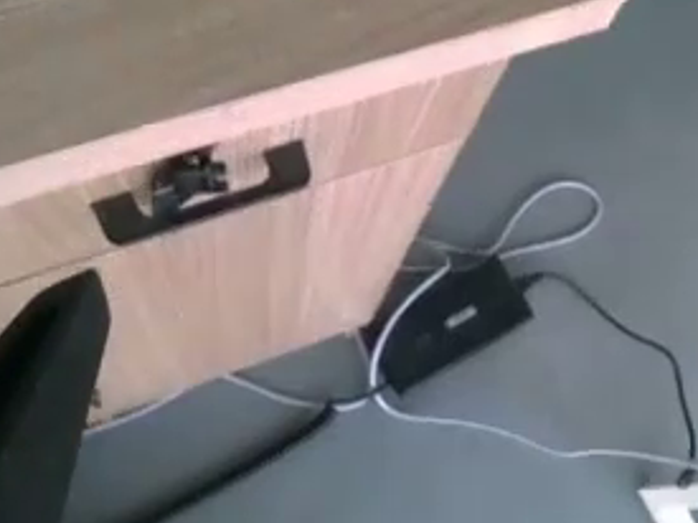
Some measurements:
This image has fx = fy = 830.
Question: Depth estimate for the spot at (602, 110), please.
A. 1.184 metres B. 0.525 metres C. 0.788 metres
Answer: A

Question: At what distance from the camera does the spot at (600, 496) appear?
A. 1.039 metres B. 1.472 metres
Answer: A

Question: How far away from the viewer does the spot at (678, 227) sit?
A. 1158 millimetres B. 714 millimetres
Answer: A

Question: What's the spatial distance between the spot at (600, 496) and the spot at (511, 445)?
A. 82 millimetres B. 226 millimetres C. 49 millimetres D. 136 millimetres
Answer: D

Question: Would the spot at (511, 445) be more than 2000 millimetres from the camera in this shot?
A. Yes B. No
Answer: B

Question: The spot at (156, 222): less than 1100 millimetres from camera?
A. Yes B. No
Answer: A

